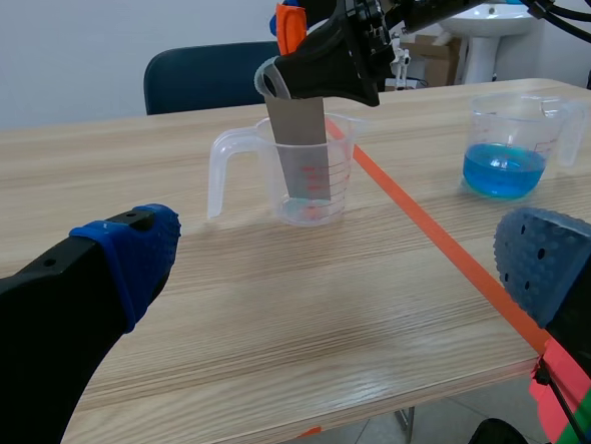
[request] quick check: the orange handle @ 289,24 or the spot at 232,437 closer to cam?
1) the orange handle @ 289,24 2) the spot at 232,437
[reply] 2
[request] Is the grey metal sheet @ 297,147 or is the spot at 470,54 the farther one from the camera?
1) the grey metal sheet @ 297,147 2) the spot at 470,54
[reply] 2
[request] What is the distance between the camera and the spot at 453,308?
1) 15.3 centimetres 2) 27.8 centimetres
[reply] 2
